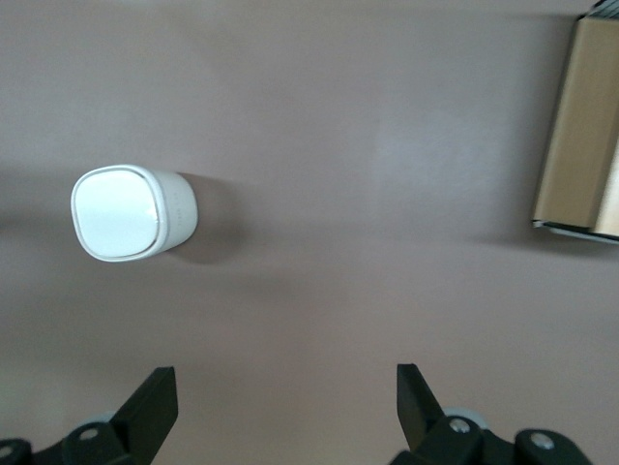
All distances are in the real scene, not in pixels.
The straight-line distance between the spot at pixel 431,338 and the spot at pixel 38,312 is 70.7 cm.
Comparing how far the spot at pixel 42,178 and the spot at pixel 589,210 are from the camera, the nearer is the spot at pixel 589,210.
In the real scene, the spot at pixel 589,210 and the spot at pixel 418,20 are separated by 36.8 cm, point to point.
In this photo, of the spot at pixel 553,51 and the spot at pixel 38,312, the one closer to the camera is the spot at pixel 553,51.
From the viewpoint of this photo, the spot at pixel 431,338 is 61.3 cm away.
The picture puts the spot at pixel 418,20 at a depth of 54.3 cm.
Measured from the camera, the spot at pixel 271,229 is 61.3 cm away.
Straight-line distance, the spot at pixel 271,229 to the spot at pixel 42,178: 41.3 cm.
